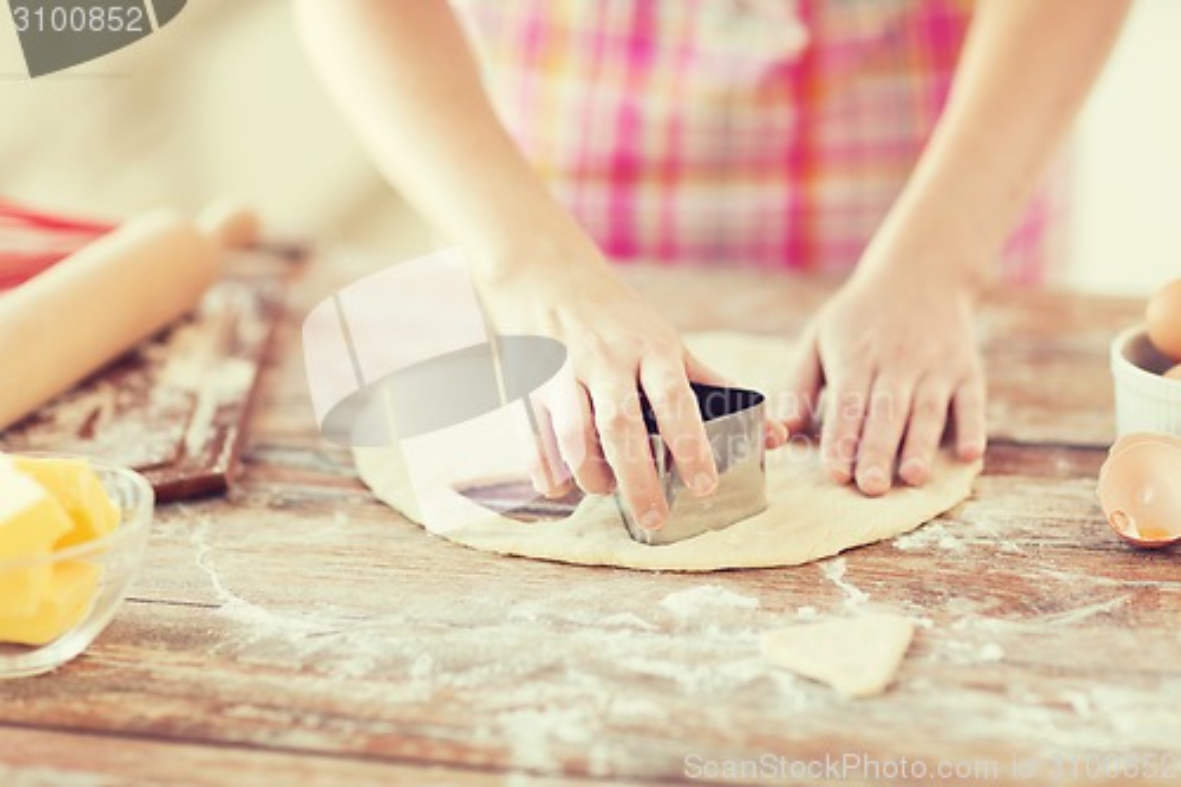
What's the range from the camera to the metal cookie cutter? Answer in a sentence.
Answer:
It's roughly 1.071 m from the lens.
For this image, is the camera closer to pixel (43, 648) or not, when compared with pixel (558, 154)?
Answer:
yes
Judging from the image, how far is pixel (558, 154) from the metal cookie cutter located at (731, 459)? Tell me briefly.
Answer:
~0.474 m
Need depth of pixel (964, 405) from the camera. Tell me briefly.
Answer:
Roughly 1.175 m from the viewpoint.
Tell me how far into the scene pixel (166, 301) sits, measured from the camera. Tell me briefly.
Answer:
Roughly 1.319 m.
Tell me the distance between pixel (166, 301) and pixel (964, 405). Tell me briefly.
Answer:
About 0.504 m, straight-line.
